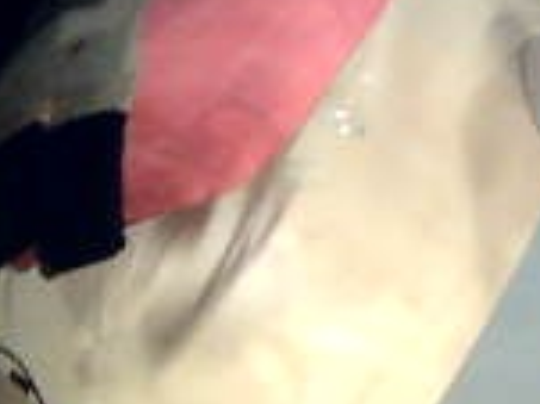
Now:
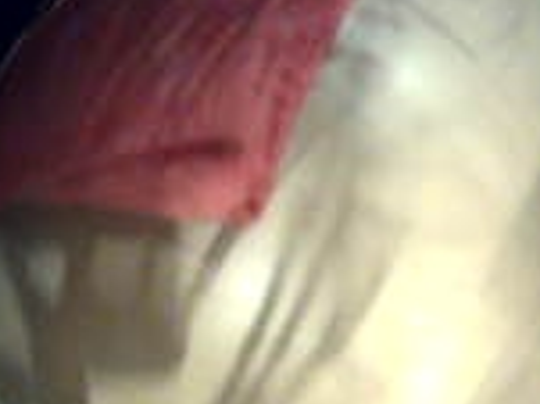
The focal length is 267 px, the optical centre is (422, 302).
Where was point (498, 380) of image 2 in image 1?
[491, 84]
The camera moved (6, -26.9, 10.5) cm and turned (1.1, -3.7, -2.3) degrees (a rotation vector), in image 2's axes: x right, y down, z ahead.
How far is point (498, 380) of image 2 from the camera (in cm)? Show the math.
Match in image 1: (491, 84)
Lens distortion: too large to triangulate
Estimated depth ≈ 13.0 cm
